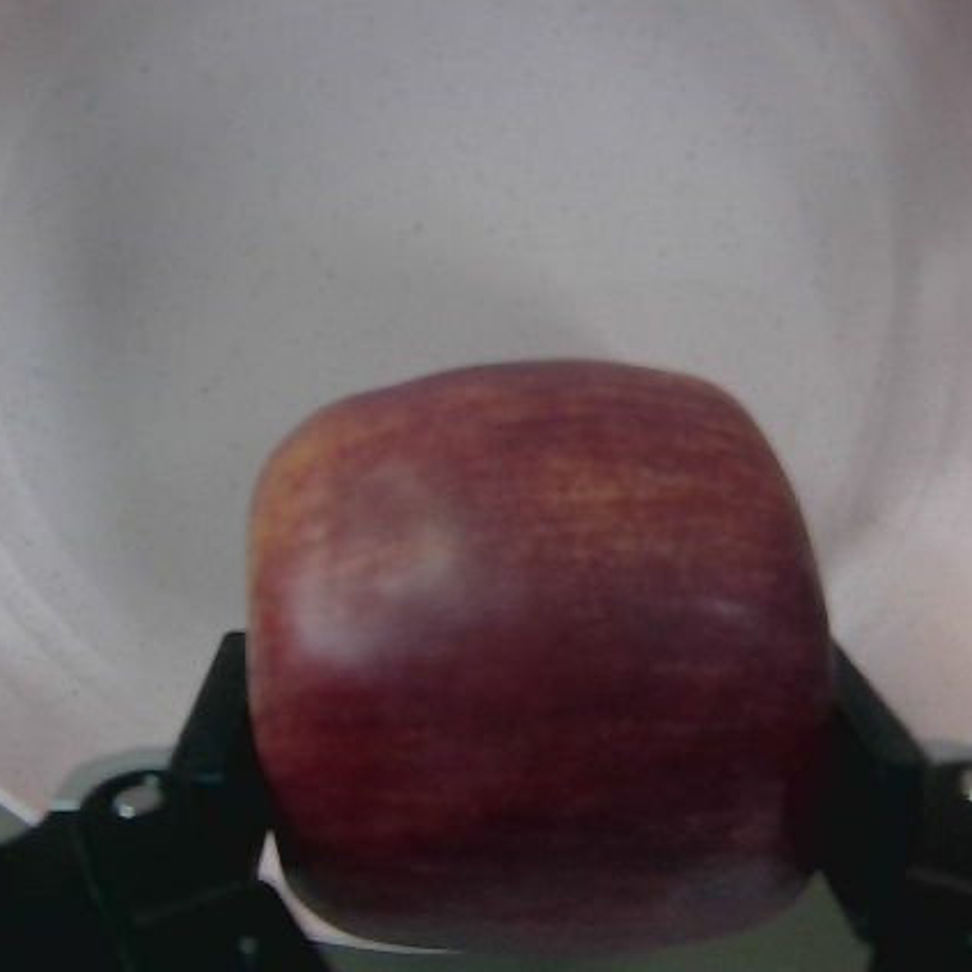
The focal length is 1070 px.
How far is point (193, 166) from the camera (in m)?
0.16
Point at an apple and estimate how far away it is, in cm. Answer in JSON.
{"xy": [544, 645], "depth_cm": 11.3}
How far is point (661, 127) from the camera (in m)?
0.15
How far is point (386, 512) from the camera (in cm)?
11.7
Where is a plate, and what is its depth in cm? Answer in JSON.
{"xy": [124, 168], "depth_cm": 15.8}
